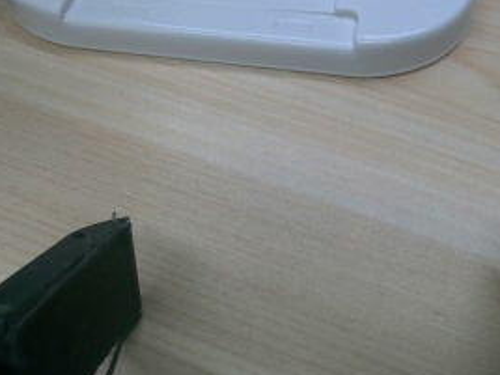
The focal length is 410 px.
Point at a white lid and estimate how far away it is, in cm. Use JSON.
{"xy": [349, 28], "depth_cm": 12.5}
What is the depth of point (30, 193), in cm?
11.2
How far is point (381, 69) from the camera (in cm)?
12.8
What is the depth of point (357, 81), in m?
0.130
